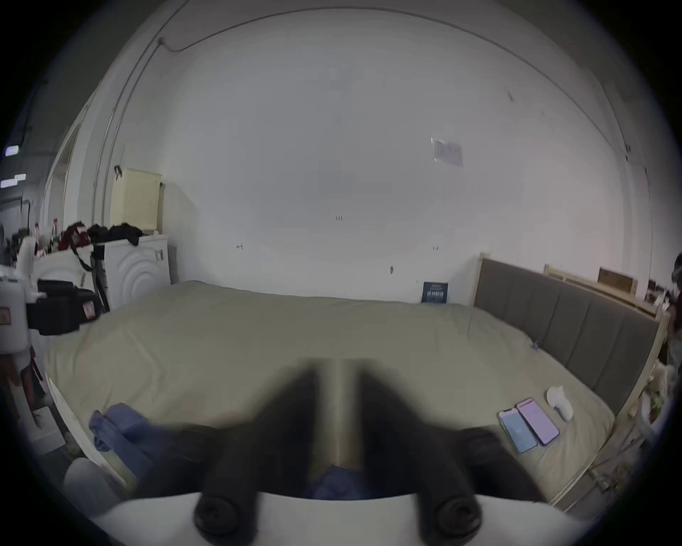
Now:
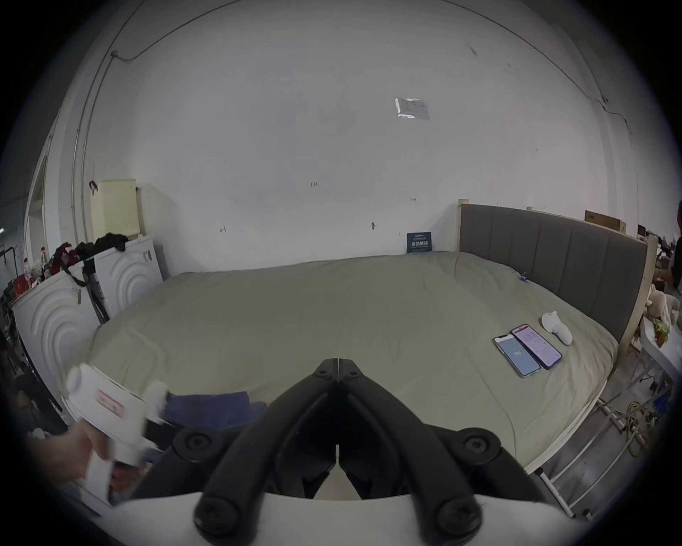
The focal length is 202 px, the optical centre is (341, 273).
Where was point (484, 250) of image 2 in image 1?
[499, 309]
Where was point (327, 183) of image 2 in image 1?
[352, 219]
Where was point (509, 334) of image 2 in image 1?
[514, 408]
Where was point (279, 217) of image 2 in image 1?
[299, 245]
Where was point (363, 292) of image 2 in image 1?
[374, 344]
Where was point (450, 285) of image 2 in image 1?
[462, 347]
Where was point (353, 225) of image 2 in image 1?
[372, 266]
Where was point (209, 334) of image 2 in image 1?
[209, 360]
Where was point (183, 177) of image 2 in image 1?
[209, 183]
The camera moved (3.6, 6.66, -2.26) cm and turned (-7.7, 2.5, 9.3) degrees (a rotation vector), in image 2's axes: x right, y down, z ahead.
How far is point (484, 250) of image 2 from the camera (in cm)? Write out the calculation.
In image 1: (499, 309)
Lens distortion: too large to triangulate
Depth by eye ≈ 91.0 cm
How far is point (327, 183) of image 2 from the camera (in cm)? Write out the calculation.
In image 1: (352, 219)
Lens distortion: small
Without the rotation = (352, 219) rotated by (7.7, -2.5, -9.3) degrees = (332, 188)
Shift in x = 332 − 327 = 5 px, too small to triangulate
Depth by eye ≈ 112.2 cm
